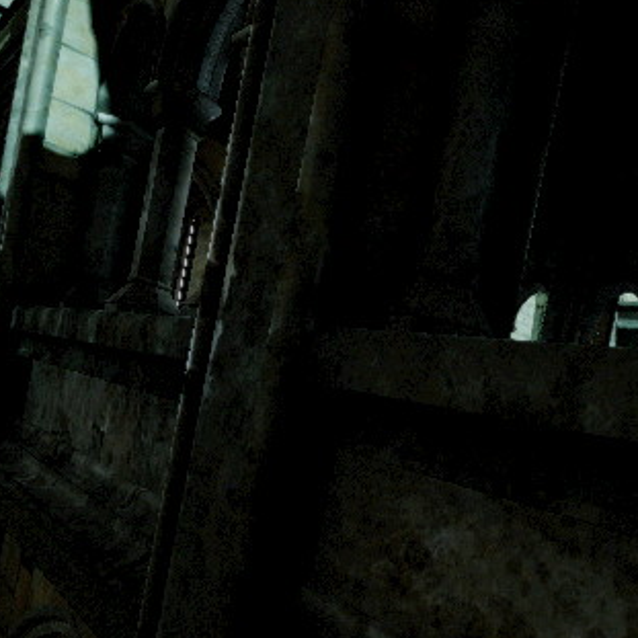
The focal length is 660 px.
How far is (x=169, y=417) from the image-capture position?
2.66 meters

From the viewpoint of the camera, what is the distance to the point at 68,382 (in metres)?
3.77

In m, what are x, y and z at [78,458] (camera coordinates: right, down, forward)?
(-1.13, 0.70, 3.30)

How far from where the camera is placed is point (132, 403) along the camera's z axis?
299 cm

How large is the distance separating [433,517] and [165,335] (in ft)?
4.42

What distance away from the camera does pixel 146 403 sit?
2.87m

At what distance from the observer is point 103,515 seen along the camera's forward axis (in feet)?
9.04

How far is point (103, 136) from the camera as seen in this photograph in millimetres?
4601

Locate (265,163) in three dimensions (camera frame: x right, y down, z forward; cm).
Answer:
(-13, -40, 191)

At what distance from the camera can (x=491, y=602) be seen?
4.05ft

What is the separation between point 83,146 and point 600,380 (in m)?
4.20

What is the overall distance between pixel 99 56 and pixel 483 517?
4231 millimetres

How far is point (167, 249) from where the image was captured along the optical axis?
12.5ft

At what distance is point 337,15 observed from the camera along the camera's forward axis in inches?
66.8

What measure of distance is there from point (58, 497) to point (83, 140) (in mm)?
2394

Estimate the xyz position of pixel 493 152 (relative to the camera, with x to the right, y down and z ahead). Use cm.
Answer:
(51, -46, 193)
